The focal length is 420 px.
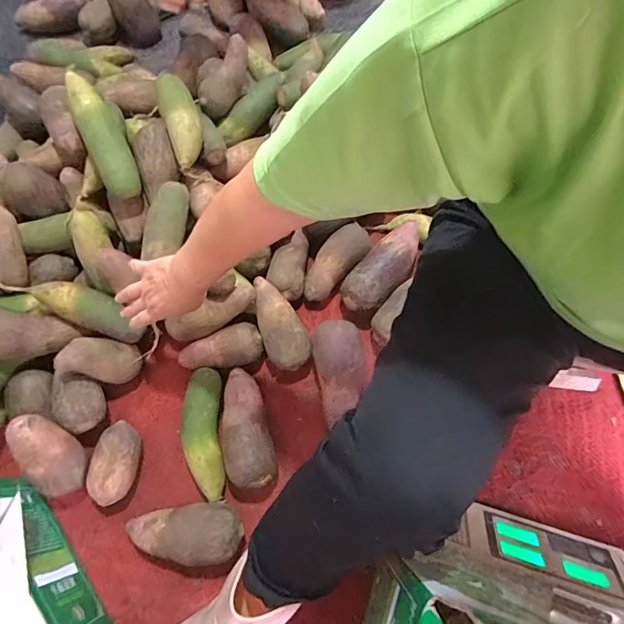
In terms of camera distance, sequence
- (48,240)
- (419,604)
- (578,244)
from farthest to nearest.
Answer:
1. (48,240)
2. (419,604)
3. (578,244)

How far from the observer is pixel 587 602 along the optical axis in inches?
20.88

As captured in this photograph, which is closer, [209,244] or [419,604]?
[419,604]

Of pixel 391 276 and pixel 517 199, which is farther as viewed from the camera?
pixel 391 276

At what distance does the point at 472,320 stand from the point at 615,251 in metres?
0.197

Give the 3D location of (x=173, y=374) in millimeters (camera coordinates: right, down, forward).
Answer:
(-240, 108, 727)

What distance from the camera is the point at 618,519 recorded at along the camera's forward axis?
25.19 inches

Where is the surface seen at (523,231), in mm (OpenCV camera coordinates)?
(148, -56, 294)

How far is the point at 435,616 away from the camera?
290 mm

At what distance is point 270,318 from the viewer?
672 millimetres

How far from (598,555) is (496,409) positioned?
0.457 meters

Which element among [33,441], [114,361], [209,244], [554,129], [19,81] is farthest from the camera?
[19,81]

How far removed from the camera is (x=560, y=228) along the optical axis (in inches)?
10.59

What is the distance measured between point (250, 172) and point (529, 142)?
0.705ft

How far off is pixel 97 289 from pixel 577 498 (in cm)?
83.3

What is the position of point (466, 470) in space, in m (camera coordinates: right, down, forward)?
(0.116, 0.119, 0.315)

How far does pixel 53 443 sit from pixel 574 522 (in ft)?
2.535

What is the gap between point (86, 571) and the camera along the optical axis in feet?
2.041

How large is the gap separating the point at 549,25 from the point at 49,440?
687mm

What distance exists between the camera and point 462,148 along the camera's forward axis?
221 millimetres

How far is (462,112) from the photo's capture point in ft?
0.683

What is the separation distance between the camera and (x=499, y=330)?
440 mm

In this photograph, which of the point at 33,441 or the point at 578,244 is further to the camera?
the point at 33,441
